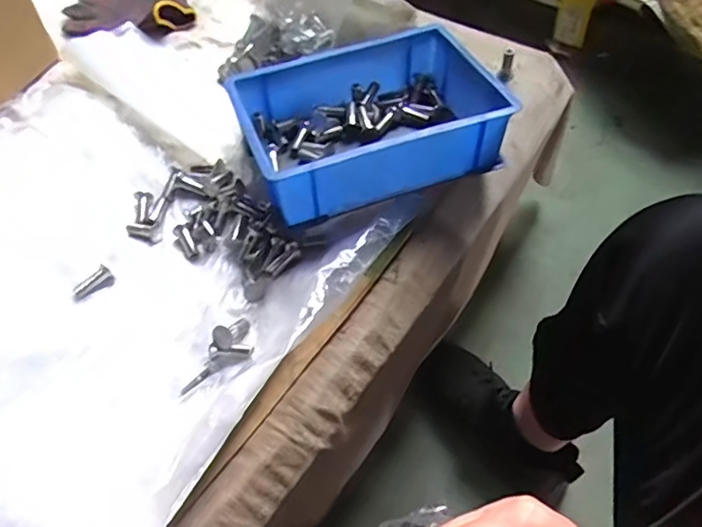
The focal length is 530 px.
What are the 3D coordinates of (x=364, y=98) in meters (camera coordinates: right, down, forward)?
(0.015, -0.182, 0.578)

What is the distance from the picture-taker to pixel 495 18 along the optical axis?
3.627ft

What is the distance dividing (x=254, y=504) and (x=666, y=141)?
945mm

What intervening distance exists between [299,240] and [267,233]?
33 mm

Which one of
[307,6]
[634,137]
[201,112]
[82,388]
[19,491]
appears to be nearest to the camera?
[19,491]

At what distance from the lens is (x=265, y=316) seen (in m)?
0.456

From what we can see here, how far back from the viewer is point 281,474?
41.7 centimetres

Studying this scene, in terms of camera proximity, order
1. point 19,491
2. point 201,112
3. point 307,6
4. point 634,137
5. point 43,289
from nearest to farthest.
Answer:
point 19,491, point 43,289, point 201,112, point 307,6, point 634,137

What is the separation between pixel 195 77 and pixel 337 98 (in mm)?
181

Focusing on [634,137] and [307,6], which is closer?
[307,6]

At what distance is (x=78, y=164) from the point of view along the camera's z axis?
21.45 inches

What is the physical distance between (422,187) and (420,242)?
5.6cm

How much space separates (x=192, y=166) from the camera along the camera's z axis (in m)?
0.551

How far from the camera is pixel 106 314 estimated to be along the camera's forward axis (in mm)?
457

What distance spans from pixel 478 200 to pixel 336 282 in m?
0.211

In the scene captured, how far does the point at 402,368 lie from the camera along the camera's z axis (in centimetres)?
59.8

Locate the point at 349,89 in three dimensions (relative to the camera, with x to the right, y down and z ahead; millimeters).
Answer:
(-1, -187, 566)

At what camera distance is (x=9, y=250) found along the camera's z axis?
0.477 metres

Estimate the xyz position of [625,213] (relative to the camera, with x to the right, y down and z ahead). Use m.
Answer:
(0.476, -0.086, 0.911)

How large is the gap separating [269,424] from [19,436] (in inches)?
7.21

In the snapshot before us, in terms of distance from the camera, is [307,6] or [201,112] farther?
[307,6]

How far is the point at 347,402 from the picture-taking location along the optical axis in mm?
459

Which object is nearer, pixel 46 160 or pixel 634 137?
pixel 46 160
